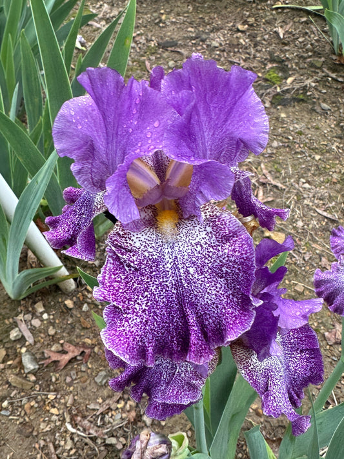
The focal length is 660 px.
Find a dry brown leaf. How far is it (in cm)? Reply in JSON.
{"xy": [66, 356], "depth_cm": 65.8}
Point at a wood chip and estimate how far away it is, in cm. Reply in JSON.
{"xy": [25, 331], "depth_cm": 67.3}
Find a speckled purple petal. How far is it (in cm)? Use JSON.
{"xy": [177, 289], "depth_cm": 36.1}
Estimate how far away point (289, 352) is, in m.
0.419
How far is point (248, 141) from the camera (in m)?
0.374
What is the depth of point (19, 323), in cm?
67.8
